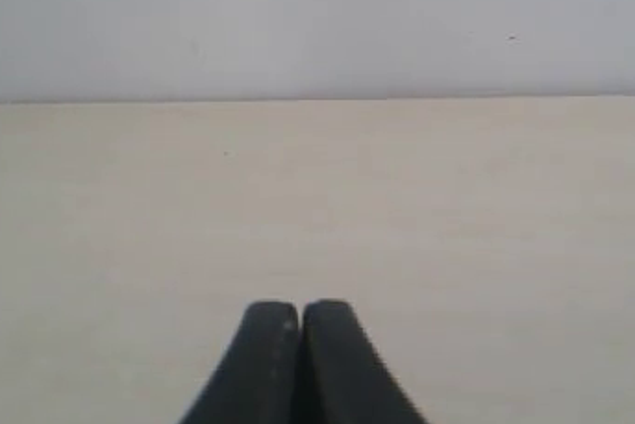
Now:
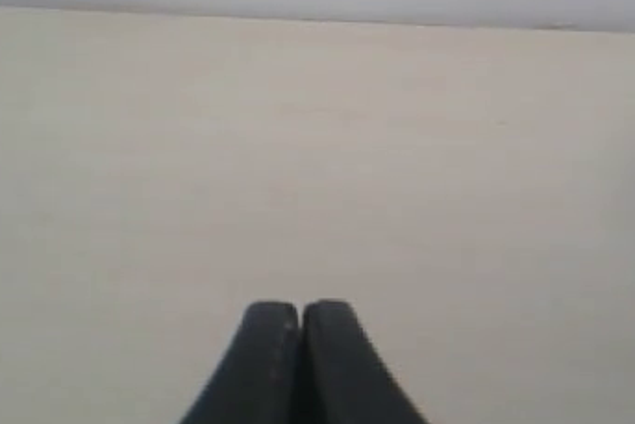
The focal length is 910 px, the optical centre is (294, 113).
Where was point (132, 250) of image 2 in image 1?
[462, 420]
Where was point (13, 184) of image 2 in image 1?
hidden
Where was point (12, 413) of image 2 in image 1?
out of view
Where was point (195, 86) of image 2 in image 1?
[501, 193]
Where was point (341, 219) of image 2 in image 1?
out of view
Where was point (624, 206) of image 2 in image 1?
out of view
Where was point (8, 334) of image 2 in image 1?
out of view
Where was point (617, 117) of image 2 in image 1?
out of view
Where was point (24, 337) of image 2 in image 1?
out of view
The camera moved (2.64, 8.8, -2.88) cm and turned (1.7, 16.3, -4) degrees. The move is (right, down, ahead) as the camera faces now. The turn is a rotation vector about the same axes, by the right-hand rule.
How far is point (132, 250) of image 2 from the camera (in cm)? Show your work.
In image 1: (462, 420)
Lens distortion: small
Corrected for the turn = (462, 420) rotated by (-1.7, -16.3, 4) degrees = (179, 450)
Disparity in y = 450 − 250 = 200 px
Pixels from centre = 450 − 113 = 337 px
Depth = (focal length × move down − pixels from centre × move ahead) / disparity = (910 × 8.8 − 337 × (-2.88)) / 200 = (8008 − (-970.56)) / 200 = 8978.56 / 200 = 44.9 cm
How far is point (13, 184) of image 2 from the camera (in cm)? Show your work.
In image 1: hidden, so can't triangulate
Depth by eye ≈ 50.3 cm
